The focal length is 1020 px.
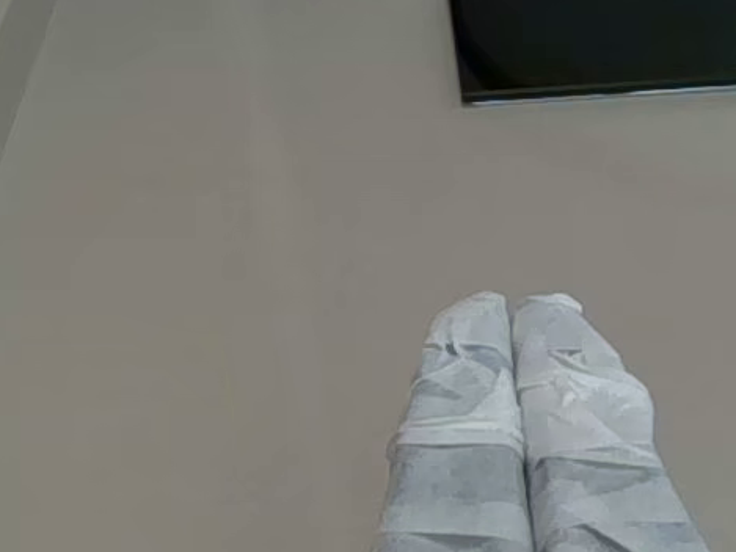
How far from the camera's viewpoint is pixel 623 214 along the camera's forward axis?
13.65 inches

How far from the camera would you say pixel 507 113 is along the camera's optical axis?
0.391 meters

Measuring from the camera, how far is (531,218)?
0.349 meters

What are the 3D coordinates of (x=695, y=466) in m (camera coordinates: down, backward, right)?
(0.052, -0.273, 0.091)

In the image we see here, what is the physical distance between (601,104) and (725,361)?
0.429 ft

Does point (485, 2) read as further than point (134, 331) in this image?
Yes

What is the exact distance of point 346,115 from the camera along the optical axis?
39.9 cm

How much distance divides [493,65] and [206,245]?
141 mm

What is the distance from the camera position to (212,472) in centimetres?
28.6

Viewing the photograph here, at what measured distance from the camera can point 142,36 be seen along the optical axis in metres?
0.449

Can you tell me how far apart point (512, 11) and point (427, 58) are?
0.047m

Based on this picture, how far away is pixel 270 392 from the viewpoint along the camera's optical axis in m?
0.304

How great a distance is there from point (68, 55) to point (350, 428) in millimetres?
233

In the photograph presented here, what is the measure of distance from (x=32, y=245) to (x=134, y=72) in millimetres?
103

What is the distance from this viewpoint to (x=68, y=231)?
36.3 cm

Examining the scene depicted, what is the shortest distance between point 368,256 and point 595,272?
75 mm

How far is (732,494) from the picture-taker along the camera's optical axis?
0.872 ft

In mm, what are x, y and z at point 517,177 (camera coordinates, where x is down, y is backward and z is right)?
(-34, -364, 53)

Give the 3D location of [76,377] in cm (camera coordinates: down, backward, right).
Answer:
(3.1, -31.5, -8.9)
